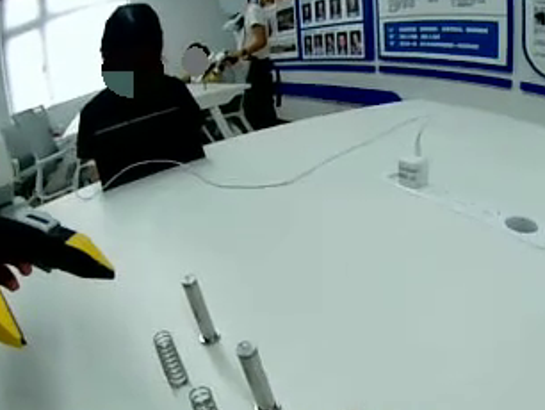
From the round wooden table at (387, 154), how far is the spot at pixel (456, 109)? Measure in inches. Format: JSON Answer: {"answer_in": null}
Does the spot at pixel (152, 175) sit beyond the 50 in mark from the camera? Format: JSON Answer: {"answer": false}
